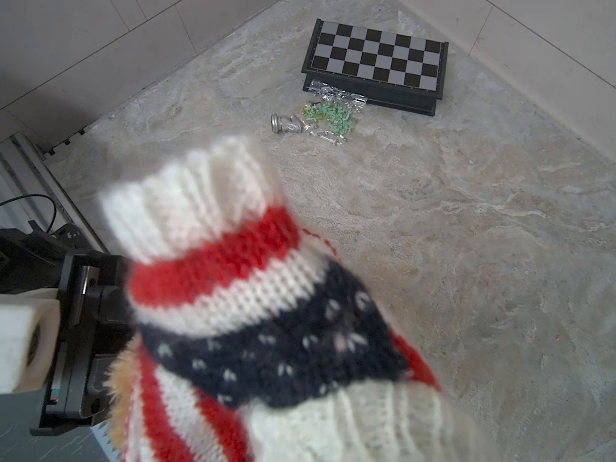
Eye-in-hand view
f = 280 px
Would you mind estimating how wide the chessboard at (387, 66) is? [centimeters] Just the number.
12.8
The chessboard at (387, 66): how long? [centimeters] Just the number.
24.6
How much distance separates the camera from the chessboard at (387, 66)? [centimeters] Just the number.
49.9
